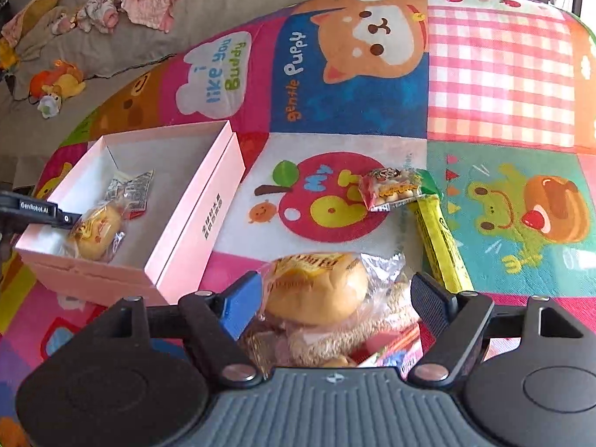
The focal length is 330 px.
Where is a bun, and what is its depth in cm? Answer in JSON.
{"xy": [312, 288], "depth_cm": 19.0}
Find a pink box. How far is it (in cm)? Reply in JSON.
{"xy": [159, 262], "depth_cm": 20.1}
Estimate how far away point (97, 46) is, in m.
1.080
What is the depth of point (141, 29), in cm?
101.1
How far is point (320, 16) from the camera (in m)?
0.400
